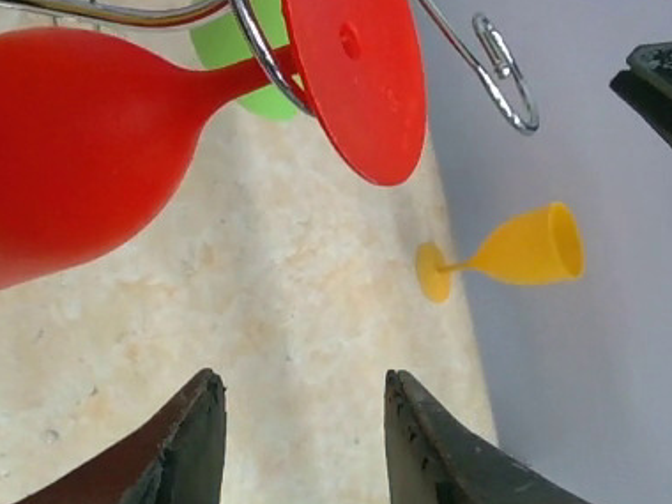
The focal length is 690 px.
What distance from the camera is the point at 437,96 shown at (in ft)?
3.22

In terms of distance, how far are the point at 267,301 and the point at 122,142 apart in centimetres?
42.4

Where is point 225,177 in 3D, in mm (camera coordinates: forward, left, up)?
(604, 97, 64)

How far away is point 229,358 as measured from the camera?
0.56 m

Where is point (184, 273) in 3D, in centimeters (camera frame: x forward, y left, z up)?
(54.4, 12.0, -1.7)

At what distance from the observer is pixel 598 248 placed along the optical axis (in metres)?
0.85

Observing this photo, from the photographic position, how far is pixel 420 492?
0.10 meters

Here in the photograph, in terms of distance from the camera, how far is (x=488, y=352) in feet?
3.11

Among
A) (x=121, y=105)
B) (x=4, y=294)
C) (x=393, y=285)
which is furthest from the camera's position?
(x=393, y=285)

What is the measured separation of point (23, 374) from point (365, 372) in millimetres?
359

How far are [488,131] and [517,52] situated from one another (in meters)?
0.10

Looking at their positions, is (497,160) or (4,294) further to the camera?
(497,160)

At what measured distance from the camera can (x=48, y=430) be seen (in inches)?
16.75

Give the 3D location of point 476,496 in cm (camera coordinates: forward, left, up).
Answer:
(8.2, -1.7, -2.9)

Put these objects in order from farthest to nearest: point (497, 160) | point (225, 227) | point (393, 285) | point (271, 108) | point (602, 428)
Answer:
point (497, 160) > point (602, 428) > point (393, 285) > point (225, 227) > point (271, 108)

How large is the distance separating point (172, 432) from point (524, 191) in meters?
0.85

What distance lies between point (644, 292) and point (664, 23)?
0.995 feet

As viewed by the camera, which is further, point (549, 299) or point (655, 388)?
point (549, 299)

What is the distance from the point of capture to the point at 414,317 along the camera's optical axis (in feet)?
2.59

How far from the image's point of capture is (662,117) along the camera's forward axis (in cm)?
45.4

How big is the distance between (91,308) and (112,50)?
30.6 centimetres

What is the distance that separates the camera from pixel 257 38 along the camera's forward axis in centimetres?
14.3

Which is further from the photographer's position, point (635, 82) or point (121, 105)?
point (635, 82)
